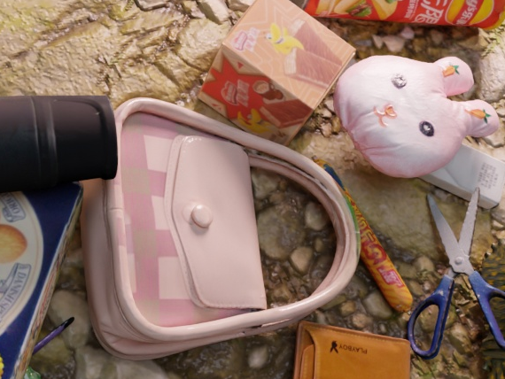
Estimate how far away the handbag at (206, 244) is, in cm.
66.2
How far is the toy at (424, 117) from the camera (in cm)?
73.3
